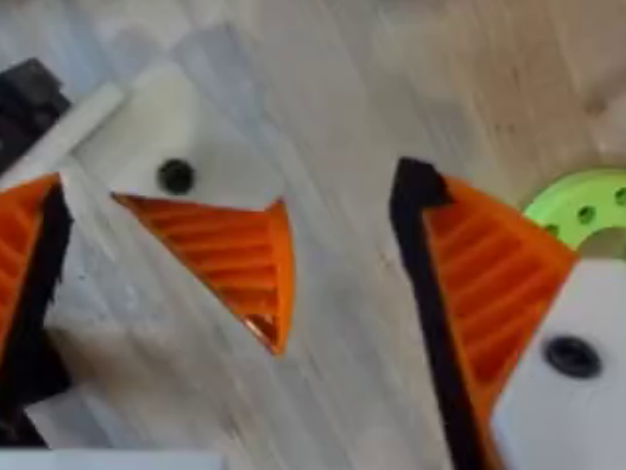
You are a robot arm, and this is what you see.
[request] Estimate the distance between the camera and the lime-green disc at pixel (619, 220).
[reply] approximately 38.5 centimetres
[request] Roughly how far is the point at (328, 303) from the lime-green disc at pixel (619, 220) in the actual scene?
[reply] approximately 15.2 centimetres
[request] Under 30 centimetres from the camera, the point at (119, 435)? Write 1 for yes and 0 for no.
[reply] 0
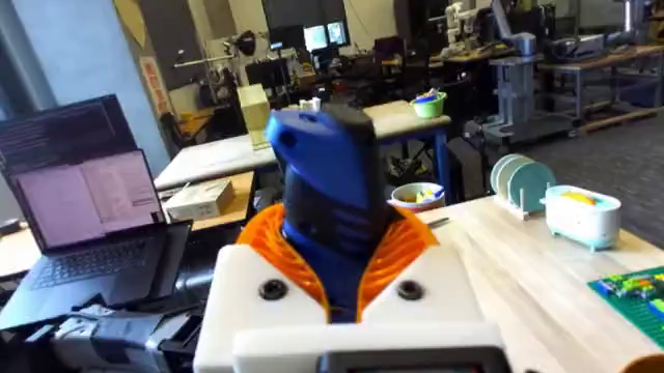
[request] Estimate the distance between the camera and the point at (559, 88).
[reply] approximately 231.8 centimetres
[request] Roughly how far is the point at (559, 88) from the laptop at pixel (89, 207) in the actual scene?
[reply] approximately 248.9 centimetres
[request] Under 200 centimetres from the camera, the laptop at pixel (89, 207)? Write 1 for yes and 0 for no.
[reply] 1
